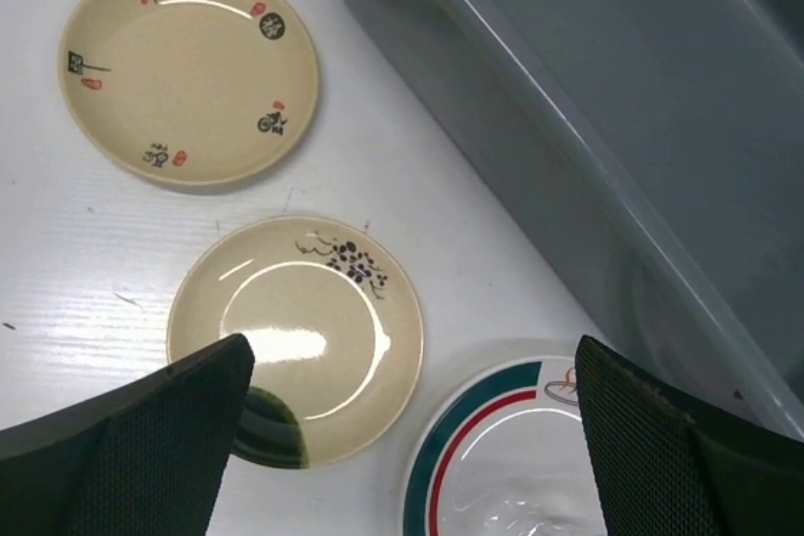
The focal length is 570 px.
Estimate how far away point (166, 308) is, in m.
0.334
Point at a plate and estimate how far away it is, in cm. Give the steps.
Location: (189, 65)
Edge pixels: (59, 73), (317, 73)
Size in the image = 317 − 59 = 258 px
Physical size ≈ 15.1 cm
Distance from the camera = focal length × physical size / size in the image = 570 × 15.1 / 258 = 33.4 cm
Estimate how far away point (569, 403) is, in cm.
38.1
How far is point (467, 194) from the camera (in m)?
0.394
